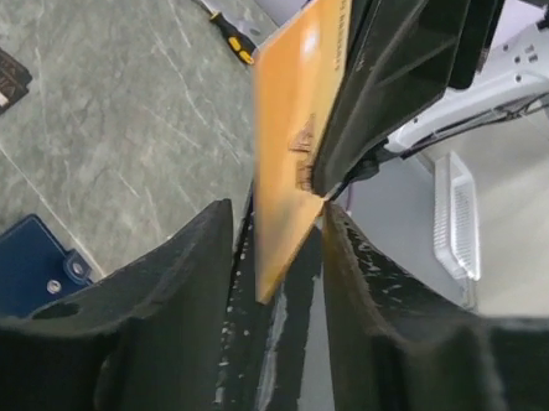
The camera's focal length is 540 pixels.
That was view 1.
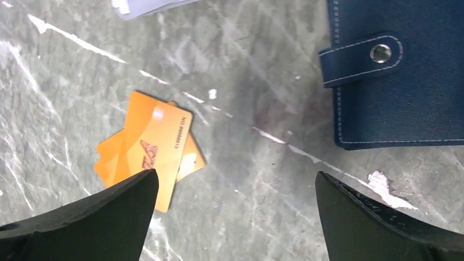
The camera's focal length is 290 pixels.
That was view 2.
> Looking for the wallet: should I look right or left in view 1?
left
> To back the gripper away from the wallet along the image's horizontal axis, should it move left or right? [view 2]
left
